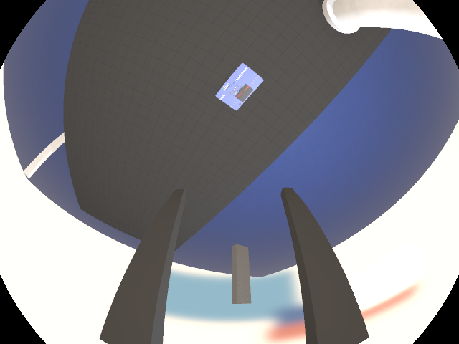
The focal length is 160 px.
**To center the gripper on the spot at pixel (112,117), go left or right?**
left

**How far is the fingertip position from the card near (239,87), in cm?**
24.7 centimetres

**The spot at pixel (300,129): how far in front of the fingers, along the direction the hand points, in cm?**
24.8 centimetres

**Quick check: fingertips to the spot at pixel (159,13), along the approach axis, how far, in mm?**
243 millimetres

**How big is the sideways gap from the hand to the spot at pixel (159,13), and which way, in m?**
0.135 metres to the left

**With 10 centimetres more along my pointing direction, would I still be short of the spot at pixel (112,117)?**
yes

